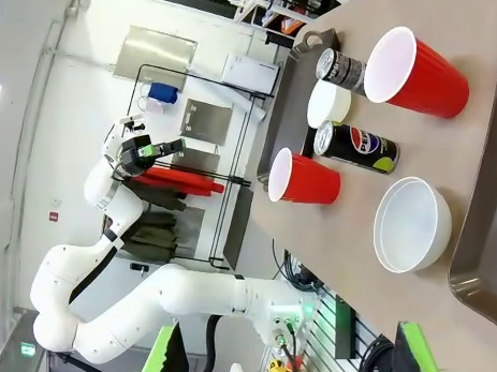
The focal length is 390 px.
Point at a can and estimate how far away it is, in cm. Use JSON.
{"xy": [339, 142], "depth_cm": 50.7}
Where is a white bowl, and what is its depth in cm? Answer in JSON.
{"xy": [413, 214], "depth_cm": 48.6}
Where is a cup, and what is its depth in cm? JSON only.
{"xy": [409, 75], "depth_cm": 38.0}
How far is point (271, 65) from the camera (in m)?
4.23
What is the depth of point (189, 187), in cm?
400.3
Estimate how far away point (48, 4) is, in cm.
313.9
